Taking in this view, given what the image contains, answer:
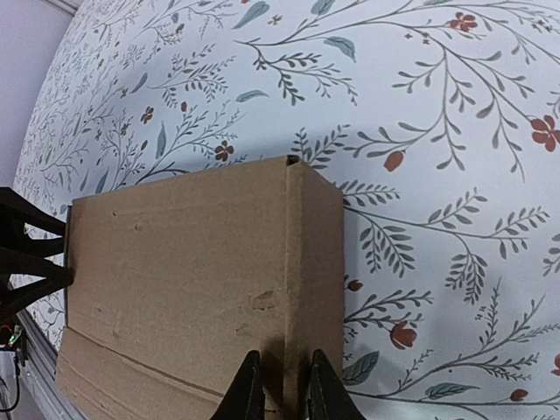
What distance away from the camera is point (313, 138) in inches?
6.03

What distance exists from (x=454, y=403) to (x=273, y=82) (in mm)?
199

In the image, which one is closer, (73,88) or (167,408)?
(167,408)

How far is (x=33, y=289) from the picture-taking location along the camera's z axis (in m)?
0.15

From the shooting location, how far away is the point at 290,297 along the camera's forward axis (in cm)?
9.2

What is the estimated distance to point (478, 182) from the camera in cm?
11.2

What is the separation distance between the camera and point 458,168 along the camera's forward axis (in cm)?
11.6

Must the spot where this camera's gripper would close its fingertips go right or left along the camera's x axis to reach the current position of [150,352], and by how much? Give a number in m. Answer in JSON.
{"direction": "left", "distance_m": 0.062}

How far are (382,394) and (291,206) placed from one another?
0.10 m

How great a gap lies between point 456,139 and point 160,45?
0.892 feet

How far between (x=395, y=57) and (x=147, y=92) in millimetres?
212

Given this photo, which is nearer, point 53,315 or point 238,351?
point 238,351

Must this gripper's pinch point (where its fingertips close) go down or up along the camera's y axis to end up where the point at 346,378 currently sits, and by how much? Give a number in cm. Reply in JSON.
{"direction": "down", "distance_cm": 2.8}

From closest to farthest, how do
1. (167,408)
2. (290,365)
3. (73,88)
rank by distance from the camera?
(290,365) → (167,408) → (73,88)

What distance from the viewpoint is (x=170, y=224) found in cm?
12.3

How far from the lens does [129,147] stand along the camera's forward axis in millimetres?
237

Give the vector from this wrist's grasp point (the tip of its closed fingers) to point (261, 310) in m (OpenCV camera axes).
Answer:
(-0.008, -0.019, 0.003)

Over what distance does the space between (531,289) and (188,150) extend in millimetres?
213

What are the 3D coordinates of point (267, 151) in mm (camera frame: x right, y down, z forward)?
(-8, -32, 166)

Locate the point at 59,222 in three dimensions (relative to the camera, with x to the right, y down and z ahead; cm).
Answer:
(-16.5, 1.1, 17.9)

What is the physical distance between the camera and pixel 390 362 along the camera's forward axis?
0.12 meters

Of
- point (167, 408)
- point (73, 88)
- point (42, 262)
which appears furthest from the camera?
point (73, 88)

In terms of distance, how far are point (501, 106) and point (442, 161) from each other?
4.3cm

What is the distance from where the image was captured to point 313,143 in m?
0.15

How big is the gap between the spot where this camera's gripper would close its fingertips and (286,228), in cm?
4.6

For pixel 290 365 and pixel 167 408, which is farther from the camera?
pixel 167 408

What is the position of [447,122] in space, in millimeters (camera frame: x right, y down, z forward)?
(78, -40, 121)
